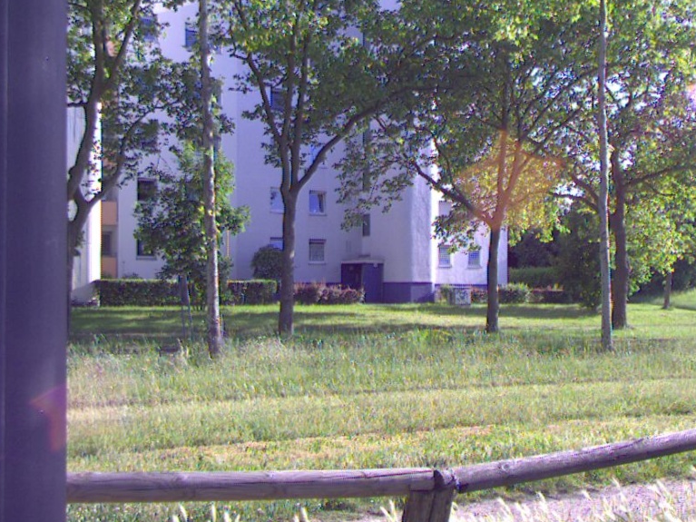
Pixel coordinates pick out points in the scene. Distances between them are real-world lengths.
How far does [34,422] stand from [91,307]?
25901 mm

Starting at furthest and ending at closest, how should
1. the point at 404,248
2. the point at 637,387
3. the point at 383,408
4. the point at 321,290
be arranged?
the point at 404,248
the point at 321,290
the point at 637,387
the point at 383,408

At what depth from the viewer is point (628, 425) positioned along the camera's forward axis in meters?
8.45

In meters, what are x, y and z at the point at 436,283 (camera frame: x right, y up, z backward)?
(5.31, -1.33, -53.88)

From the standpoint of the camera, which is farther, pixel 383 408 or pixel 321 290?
pixel 321 290

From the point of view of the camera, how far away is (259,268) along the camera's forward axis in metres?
48.1

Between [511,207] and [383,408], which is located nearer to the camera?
[383,408]

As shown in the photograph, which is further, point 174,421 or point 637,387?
point 637,387

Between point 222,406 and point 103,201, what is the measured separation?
126 feet

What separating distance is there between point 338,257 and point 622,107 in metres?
24.8

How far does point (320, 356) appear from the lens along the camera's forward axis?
43.1 ft

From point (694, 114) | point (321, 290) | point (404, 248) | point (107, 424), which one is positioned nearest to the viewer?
point (107, 424)

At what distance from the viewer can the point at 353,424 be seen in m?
8.62

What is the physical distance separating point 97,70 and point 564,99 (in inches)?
647

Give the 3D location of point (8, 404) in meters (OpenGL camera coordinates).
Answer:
(-3.67, -1.50, -9.61)

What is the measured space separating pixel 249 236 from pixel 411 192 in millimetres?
9683

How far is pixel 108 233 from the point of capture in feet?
153

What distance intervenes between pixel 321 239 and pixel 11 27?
51.6 metres

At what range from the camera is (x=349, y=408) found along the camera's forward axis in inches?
366

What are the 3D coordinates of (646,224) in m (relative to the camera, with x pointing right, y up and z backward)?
(13.77, 1.59, -41.34)

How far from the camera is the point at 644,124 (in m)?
32.5

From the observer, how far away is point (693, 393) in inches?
437

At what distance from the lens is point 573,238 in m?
49.2
